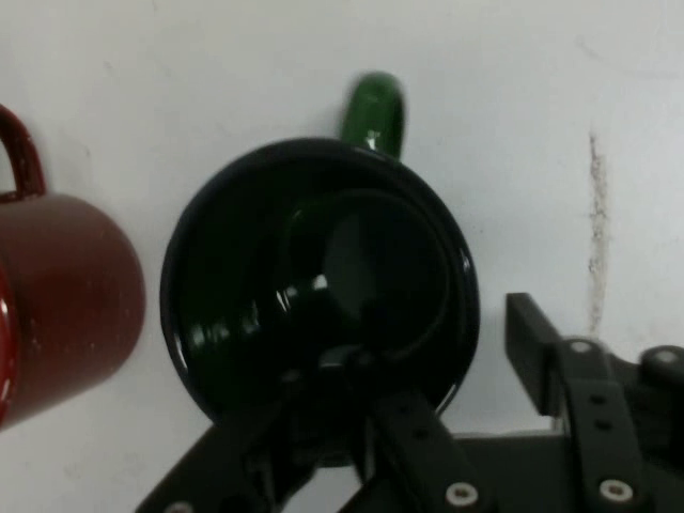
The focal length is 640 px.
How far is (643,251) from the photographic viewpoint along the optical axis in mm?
232

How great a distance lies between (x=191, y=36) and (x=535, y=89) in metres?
0.133

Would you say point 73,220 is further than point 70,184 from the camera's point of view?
No

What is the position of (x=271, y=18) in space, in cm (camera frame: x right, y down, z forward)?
(-2.7, -9.1, 24.9)

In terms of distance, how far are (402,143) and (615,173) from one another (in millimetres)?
76

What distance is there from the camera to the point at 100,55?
26.3 cm

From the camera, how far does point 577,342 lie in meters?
0.148

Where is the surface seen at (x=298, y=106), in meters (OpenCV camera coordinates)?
(-0.017, -0.058, 0.250)

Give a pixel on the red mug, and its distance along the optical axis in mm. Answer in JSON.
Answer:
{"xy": [64, 310], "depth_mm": 215}

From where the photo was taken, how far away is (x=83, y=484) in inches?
11.11

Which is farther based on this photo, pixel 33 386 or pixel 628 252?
pixel 628 252

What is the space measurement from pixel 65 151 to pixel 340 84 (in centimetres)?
11.8

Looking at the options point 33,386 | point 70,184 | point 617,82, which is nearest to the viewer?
point 33,386

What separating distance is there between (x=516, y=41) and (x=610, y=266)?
8.8 centimetres

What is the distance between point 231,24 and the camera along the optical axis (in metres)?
0.252

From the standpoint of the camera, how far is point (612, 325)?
0.774 feet

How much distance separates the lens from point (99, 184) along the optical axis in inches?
10.55

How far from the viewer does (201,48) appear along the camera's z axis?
0.255 meters
